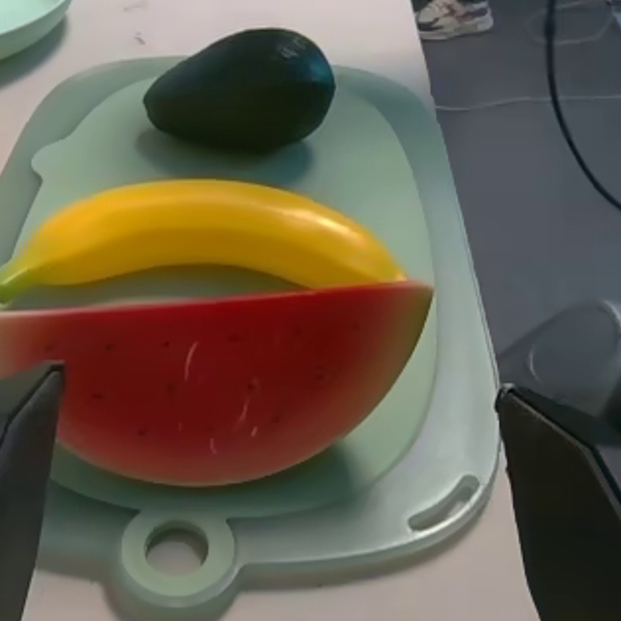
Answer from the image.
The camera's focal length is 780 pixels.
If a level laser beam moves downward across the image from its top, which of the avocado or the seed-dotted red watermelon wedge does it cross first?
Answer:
the avocado
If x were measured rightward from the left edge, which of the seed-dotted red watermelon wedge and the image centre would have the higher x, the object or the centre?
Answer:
the centre
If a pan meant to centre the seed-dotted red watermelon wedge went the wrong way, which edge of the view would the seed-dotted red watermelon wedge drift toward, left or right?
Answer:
left
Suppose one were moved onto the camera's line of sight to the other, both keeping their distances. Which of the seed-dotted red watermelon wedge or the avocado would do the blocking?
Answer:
the seed-dotted red watermelon wedge
